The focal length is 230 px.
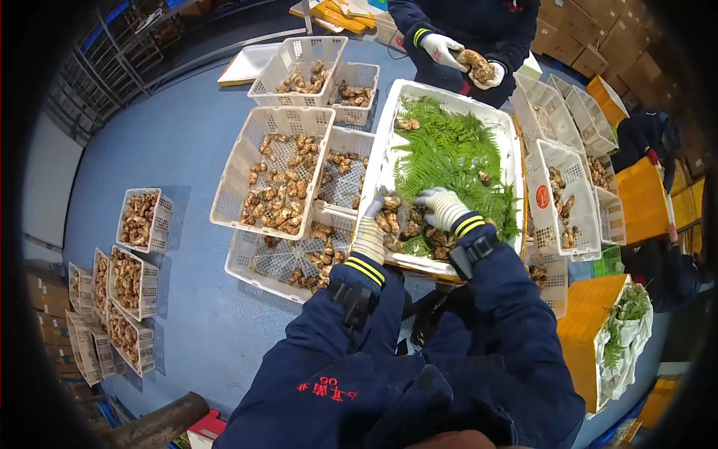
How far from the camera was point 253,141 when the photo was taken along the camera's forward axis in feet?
2.646

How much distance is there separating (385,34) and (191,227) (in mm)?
1809

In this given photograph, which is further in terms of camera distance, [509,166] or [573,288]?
[573,288]

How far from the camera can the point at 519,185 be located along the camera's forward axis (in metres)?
0.578

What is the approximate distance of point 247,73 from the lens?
1146 mm

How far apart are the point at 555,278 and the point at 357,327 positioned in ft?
3.379

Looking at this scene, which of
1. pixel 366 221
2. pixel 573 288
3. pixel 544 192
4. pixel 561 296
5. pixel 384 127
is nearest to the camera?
pixel 366 221

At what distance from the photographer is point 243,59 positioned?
1.201 meters

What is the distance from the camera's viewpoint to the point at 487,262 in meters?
0.382

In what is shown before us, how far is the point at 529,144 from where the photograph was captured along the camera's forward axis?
895mm

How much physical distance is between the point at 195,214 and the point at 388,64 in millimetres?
1551

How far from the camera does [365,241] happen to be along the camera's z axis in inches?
17.49

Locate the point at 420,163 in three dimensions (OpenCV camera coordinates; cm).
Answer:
(14.2, -16.9, 63.7)

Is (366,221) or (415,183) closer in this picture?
(366,221)

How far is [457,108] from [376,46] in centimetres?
120.1

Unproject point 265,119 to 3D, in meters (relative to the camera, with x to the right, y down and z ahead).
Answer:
(-0.459, -0.445, 0.845)

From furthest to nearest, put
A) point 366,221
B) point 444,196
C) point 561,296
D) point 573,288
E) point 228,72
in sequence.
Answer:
point 228,72 > point 573,288 > point 561,296 > point 444,196 > point 366,221

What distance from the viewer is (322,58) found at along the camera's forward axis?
1018 millimetres

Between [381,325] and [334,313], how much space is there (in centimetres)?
13.9

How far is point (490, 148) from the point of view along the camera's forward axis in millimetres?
656

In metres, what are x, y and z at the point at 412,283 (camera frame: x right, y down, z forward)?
(0.175, 0.262, 0.939)

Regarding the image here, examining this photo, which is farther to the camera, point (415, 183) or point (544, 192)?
point (544, 192)

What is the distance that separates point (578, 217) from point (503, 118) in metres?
0.657
